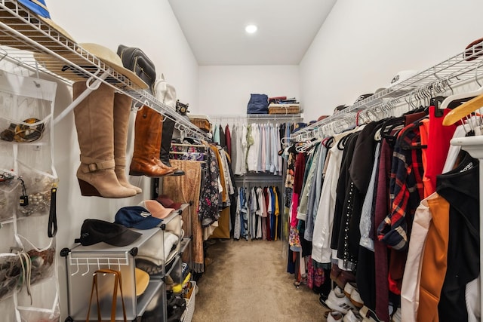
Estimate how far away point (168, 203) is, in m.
1.572
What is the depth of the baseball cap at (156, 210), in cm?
137.5
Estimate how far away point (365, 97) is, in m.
1.457
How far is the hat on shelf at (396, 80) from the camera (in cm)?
113.1
